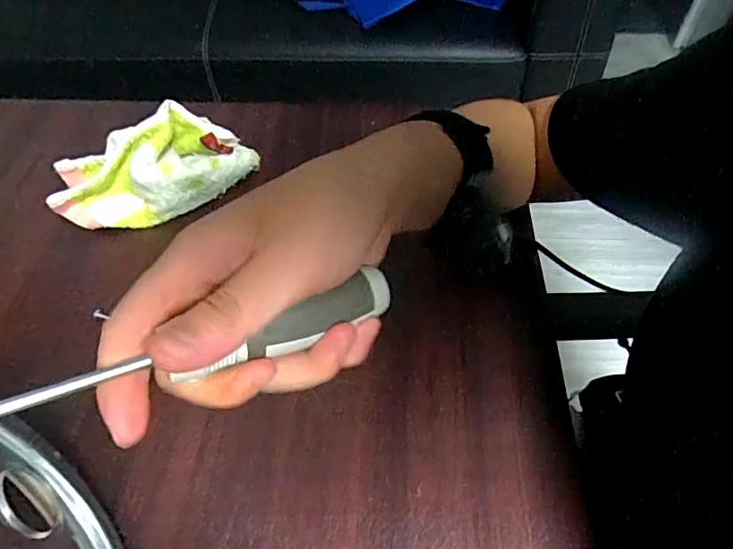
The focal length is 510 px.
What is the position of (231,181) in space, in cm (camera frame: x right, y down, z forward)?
(-12.0, -8.4, 46.1)

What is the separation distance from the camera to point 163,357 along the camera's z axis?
15.6 cm

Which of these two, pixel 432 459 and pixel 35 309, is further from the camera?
pixel 35 309

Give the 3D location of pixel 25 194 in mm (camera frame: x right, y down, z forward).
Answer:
(-307, -74, 482)

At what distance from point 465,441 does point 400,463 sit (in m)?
0.04

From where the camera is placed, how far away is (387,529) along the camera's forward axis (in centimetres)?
29.9

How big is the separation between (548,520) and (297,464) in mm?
152

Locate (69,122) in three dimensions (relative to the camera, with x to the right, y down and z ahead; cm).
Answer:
(-30.7, -15.9, 54.6)

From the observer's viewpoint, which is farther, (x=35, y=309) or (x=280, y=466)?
(x=35, y=309)

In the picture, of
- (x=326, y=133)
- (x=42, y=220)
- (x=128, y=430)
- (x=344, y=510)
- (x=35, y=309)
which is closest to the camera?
(x=128, y=430)

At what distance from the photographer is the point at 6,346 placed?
39.4 centimetres

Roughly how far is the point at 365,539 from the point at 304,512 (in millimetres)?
38

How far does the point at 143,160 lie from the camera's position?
0.41 metres

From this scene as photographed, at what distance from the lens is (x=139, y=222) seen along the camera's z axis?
17.67 inches

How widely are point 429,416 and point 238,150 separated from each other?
28.8cm

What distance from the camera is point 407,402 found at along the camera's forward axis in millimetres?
333

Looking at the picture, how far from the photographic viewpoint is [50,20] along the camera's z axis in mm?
563

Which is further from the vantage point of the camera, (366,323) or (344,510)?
(344,510)

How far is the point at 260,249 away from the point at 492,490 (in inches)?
8.64

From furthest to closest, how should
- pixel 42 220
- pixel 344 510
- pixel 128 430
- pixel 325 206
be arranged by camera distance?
pixel 42 220
pixel 344 510
pixel 325 206
pixel 128 430

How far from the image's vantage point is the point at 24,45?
59.7 cm

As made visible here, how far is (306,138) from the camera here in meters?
0.59

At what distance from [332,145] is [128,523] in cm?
42.4
